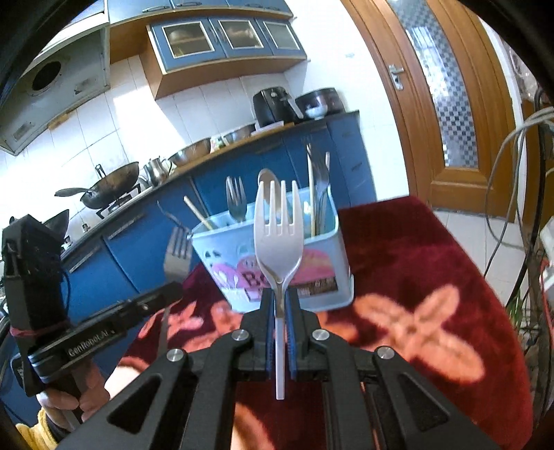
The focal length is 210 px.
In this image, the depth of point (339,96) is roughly 127.2 cm.
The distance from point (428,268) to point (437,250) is 4.4 cm.
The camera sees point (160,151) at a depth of 101.4 cm.
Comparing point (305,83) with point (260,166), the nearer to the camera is point (260,166).
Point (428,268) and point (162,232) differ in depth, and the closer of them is point (428,268).
